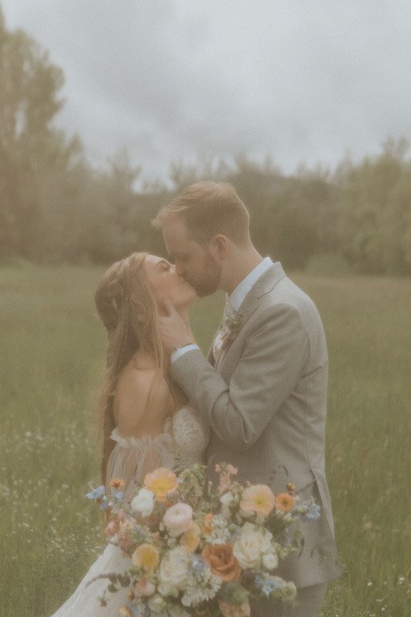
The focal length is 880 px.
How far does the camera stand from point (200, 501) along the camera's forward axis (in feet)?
8.86

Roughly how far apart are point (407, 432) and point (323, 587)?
6840 millimetres

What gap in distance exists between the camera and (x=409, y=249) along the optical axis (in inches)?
3173

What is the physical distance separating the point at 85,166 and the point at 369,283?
2578cm

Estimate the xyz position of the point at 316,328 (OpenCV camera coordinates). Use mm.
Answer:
(395, 71, 3156)

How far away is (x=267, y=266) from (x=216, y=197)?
31cm

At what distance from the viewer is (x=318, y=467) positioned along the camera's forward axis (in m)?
3.13

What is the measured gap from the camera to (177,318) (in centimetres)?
332

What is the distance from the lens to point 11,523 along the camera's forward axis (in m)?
6.21

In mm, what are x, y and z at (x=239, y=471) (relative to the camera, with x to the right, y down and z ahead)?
(120, 584, 3116)

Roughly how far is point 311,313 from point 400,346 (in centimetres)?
1531

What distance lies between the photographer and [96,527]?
614 cm

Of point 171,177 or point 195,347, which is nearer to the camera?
point 195,347

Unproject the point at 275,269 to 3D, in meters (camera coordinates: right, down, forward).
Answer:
(0.25, -0.14, 3.23)

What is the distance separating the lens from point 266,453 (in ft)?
10.1

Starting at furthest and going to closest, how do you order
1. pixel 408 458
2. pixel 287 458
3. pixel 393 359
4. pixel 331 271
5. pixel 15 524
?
pixel 331 271
pixel 393 359
pixel 408 458
pixel 15 524
pixel 287 458

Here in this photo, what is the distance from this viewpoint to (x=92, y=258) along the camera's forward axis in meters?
63.4

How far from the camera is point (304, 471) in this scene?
3.09 meters

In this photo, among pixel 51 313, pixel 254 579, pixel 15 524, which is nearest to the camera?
pixel 254 579

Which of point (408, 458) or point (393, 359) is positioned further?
point (393, 359)

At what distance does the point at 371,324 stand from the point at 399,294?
17.3m

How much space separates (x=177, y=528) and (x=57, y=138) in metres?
63.5
